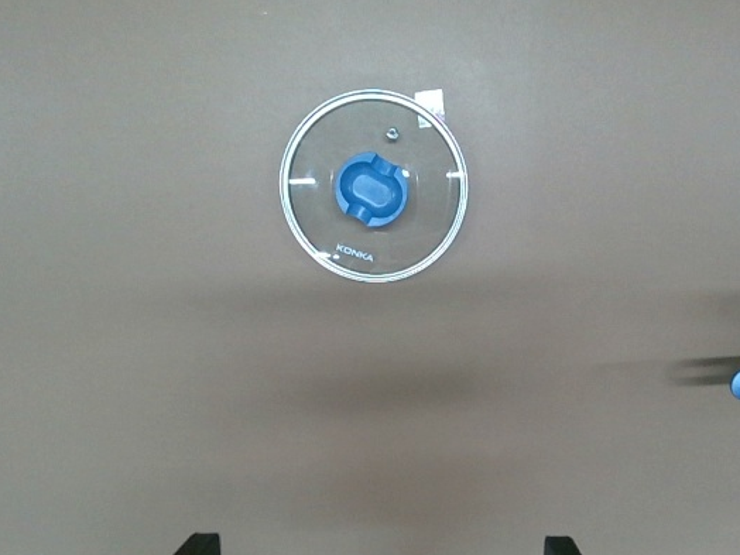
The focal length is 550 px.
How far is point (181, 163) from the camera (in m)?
0.49
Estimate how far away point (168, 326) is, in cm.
52.7
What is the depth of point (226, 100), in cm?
47.4
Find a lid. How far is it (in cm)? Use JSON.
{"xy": [373, 170], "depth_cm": 45.1}
